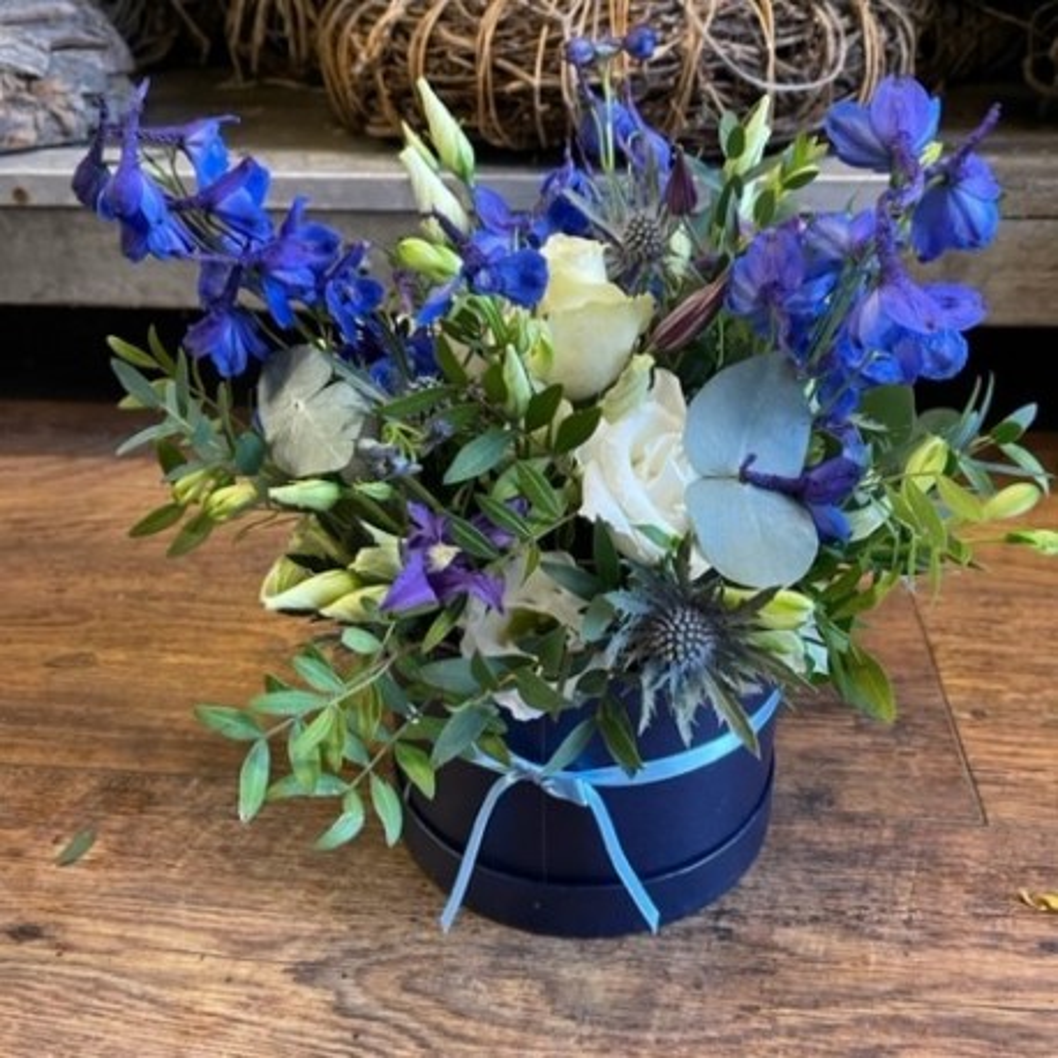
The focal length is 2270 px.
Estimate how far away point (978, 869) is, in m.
1.04
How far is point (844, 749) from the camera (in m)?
1.13
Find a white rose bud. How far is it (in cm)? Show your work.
Location: (641, 474)
Edge pixels: (636, 560), (657, 370)
Apparent span = √((657 − 636)² + (560 − 370)²) = 191 px
Physical span ≈ 7.2 cm
Distance from the camera = focal length × physical span ÷ apparent span = 2270 × 7.2 ÷ 191 = 85.6 cm
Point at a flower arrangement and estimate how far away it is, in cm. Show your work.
Location: (567, 430)
Edge pixels: (137, 527), (1031, 410)
Apparent span = √((1031 − 137)² + (527 − 410)²) = 902 px
Physical span ≈ 34.8 cm
Distance from the camera = focal length × physical span ÷ apparent span = 2270 × 34.8 ÷ 902 = 87.6 cm
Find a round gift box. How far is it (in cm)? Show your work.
Location: (567, 835)
Edge pixels: (414, 858), (770, 802)
Apparent span = √((770 − 414)² + (858 − 802)²) = 360 px
Physical span ≈ 15.6 cm
Distance from the camera = focal length × physical span ÷ apparent span = 2270 × 15.6 ÷ 360 = 98.4 cm
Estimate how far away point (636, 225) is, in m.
0.91
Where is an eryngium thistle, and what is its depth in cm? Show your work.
Location: (691, 650)
Edge pixels: (613, 592), (756, 738)
Apparent span = √((756 − 613)² + (738 − 592)²) = 204 px
Physical span ≈ 7.7 cm
Distance from the camera = focal length × physical span ÷ apparent span = 2270 × 7.7 ÷ 204 = 85.7 cm
